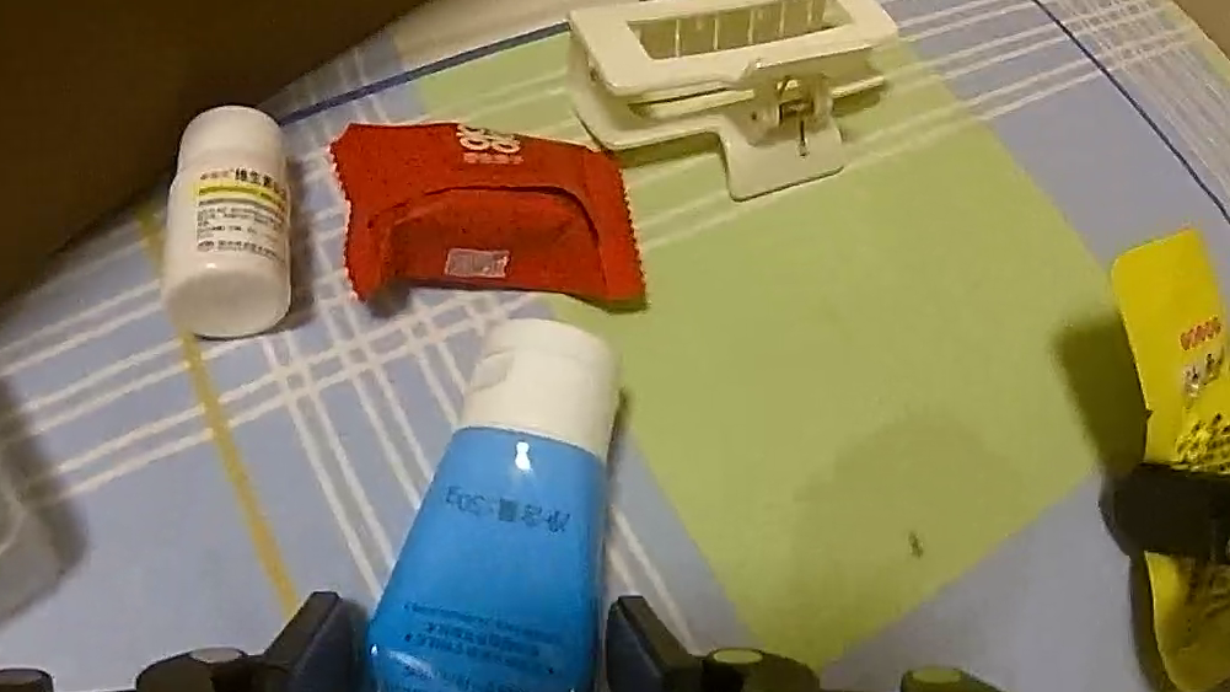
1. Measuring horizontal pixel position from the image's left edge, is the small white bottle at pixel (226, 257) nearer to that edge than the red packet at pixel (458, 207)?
yes
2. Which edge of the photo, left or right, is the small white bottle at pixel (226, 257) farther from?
right
